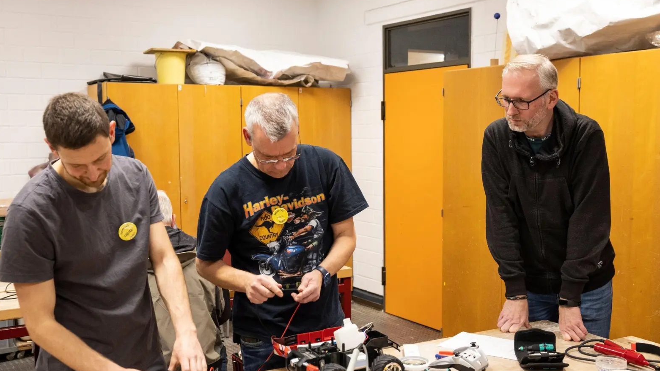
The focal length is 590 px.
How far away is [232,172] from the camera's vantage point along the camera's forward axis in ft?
6.39

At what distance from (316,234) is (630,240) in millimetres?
1775

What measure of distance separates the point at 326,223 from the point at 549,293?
831 millimetres

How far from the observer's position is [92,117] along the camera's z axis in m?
1.47

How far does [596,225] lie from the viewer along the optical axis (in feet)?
6.40

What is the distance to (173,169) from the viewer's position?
464cm

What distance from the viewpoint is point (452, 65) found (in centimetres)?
445

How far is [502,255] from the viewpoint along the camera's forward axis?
6.78 feet

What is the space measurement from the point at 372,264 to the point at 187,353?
3755 mm

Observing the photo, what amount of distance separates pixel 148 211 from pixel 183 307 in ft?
1.00

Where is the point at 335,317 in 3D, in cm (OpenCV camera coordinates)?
(2, 46, 203)

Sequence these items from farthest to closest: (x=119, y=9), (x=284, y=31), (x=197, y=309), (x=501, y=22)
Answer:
(x=284, y=31) → (x=119, y=9) → (x=501, y=22) → (x=197, y=309)

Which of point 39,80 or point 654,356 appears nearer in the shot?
point 654,356

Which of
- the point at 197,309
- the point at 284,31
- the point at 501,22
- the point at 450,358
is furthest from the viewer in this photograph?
the point at 284,31

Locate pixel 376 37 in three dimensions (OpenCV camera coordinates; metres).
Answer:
(0.40, -1.29, 5.14)

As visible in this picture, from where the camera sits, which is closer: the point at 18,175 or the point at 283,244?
the point at 283,244

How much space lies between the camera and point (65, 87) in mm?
4675

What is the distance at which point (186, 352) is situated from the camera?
166cm

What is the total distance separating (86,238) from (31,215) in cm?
16

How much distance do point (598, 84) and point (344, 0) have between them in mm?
3085

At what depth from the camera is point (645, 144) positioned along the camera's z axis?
2832 mm

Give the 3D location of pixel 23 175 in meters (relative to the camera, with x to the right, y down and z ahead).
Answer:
(-2.39, -0.08, 4.59)

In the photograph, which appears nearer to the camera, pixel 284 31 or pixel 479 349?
pixel 479 349
